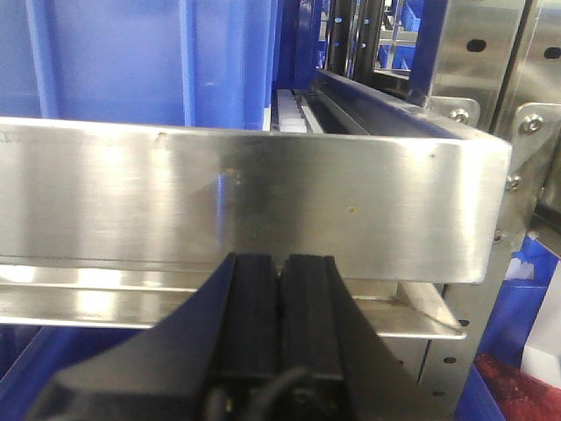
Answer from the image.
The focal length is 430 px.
Question: Would you say the point at (150, 212) or the point at (555, 45) is farther from the camera?
Answer: point at (555, 45)

Question: How far away from the viewer does the stainless-steel shelf at (246, 211) sit? (Unit: centimetres) Number only.
Answer: 20.5

Question: I need to know which of the point at (22, 389) and the point at (211, 102) is farther from the camera.
Answer: point at (22, 389)

Question: Tell me how much more distant the point at (521, 324) is than the point at (84, 315). (Unit: centimetres) Number only.
Answer: 66.8

Question: Estimate depth: the point at (130, 27). (Unit: centimetres) Number only.
Answer: 20.3

